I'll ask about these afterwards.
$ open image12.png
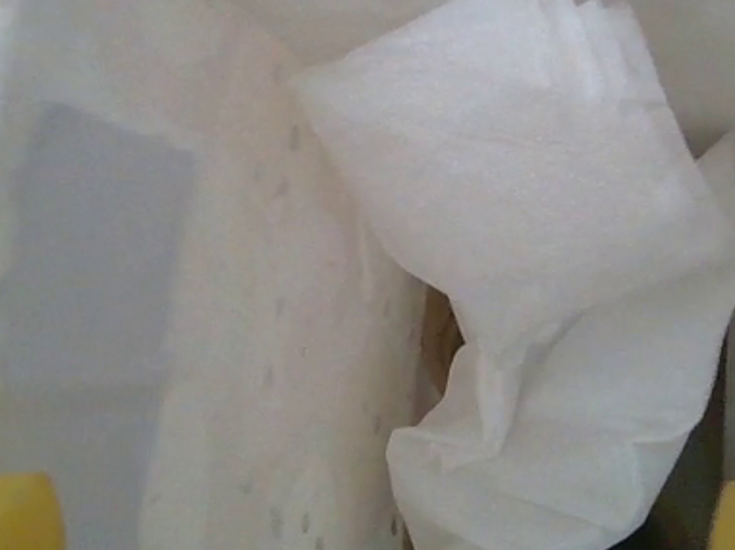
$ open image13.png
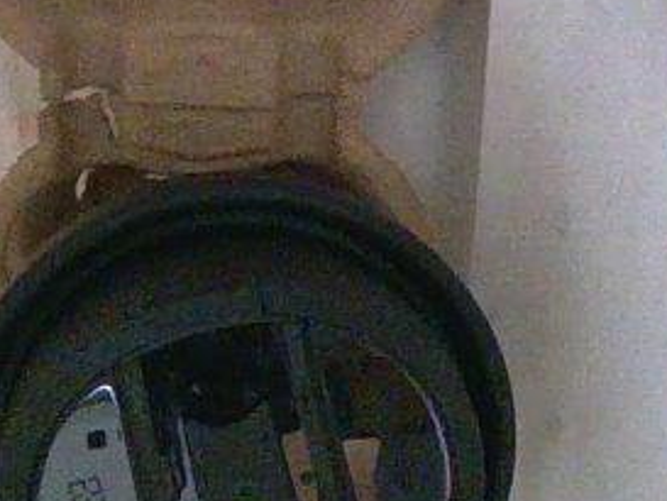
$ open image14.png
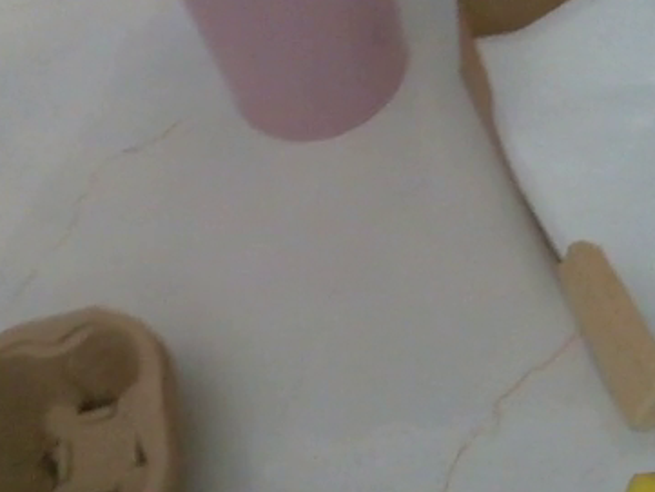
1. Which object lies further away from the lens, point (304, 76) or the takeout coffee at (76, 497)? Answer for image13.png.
point (304, 76)
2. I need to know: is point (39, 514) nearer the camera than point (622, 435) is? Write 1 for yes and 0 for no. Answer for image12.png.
1
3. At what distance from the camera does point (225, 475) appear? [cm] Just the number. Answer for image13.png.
13.1
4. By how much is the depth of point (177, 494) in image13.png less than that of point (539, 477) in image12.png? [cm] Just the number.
6.3
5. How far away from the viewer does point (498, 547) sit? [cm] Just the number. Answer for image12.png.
19.8
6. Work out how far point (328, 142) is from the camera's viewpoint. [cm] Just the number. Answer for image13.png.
16.9
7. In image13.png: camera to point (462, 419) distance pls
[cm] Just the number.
13.5
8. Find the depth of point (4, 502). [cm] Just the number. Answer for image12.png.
8.6
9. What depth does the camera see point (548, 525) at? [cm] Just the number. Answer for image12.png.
19.2
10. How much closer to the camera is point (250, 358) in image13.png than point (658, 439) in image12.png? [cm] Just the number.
4.4
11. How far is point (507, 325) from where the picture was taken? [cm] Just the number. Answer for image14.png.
32.7
